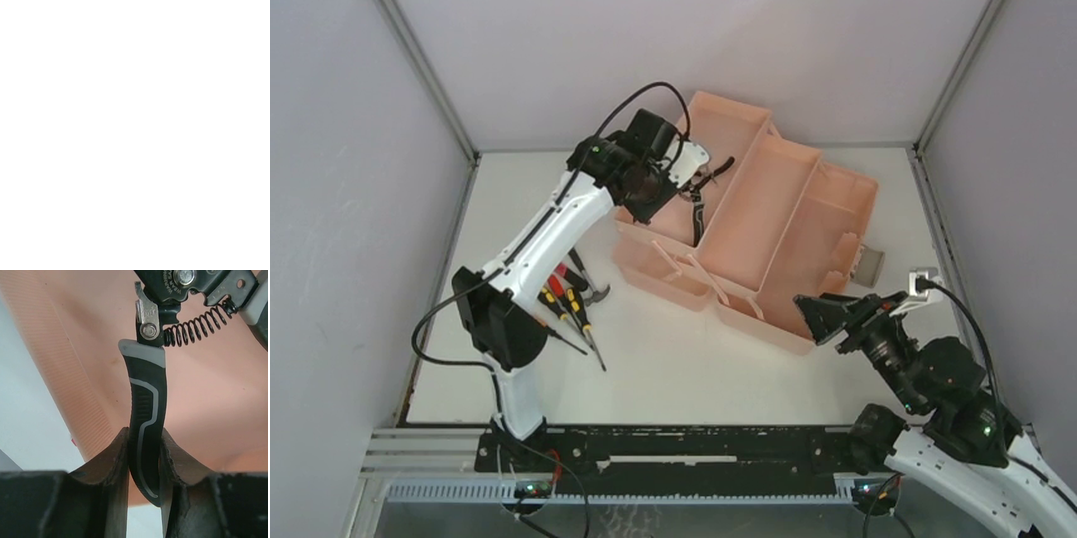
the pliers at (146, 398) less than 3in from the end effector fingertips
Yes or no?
yes
